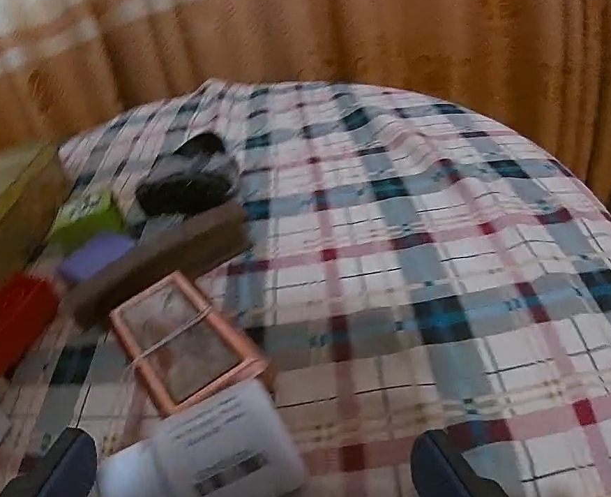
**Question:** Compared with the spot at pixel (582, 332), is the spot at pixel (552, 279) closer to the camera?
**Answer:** no

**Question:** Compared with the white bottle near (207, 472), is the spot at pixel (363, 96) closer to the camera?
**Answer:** no

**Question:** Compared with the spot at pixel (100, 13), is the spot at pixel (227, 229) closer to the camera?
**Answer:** yes

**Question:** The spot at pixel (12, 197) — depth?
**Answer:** approx. 0.241 metres

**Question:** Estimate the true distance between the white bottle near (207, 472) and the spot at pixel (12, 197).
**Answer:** approx. 0.245 metres

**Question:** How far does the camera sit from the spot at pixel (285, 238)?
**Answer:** approx. 0.228 metres

